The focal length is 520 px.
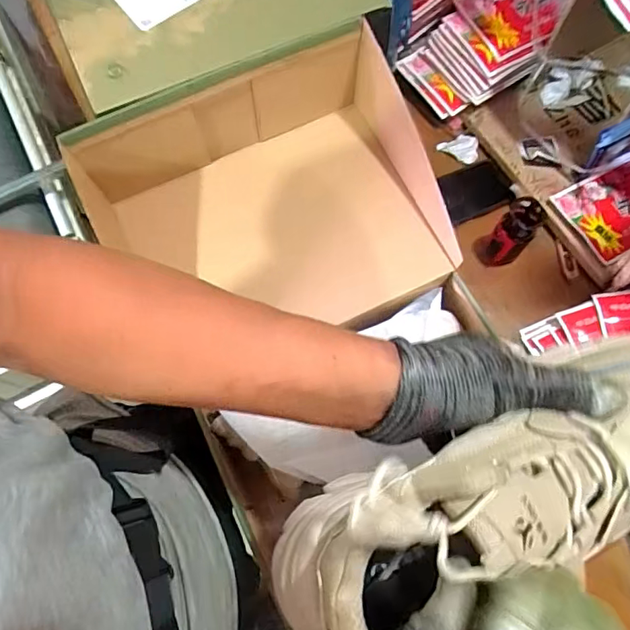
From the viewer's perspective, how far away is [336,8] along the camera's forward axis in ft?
1.912

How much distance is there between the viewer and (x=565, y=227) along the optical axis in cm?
69.8

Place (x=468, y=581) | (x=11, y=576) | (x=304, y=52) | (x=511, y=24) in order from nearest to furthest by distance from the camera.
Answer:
(x=468, y=581), (x=11, y=576), (x=304, y=52), (x=511, y=24)

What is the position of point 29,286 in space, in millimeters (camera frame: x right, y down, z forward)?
(-152, -15, 277)

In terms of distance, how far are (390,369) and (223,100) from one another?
0.387 metres

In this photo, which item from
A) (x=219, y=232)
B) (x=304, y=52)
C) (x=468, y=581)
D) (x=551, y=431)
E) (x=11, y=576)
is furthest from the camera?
(x=219, y=232)

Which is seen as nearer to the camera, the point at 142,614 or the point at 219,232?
the point at 142,614

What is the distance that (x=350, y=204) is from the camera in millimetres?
625

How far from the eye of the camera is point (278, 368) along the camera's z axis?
0.300 m

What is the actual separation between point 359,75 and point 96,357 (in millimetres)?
440

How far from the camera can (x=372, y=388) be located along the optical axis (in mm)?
295

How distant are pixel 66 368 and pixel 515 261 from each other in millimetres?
608

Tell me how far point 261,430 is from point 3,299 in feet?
1.058

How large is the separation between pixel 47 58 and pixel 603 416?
172.6cm

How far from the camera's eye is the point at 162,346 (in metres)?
0.297

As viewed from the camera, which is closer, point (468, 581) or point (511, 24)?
point (468, 581)

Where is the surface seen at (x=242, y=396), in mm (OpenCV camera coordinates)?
(-43, 49, 312)

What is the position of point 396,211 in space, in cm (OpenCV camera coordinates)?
(9.6, -12.4, 61.7)

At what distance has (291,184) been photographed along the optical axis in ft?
2.027

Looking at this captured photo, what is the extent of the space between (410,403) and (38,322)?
21.0 centimetres

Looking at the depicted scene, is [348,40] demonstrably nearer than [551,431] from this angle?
No

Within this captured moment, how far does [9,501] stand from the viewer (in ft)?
0.824

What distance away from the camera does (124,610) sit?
0.291 meters
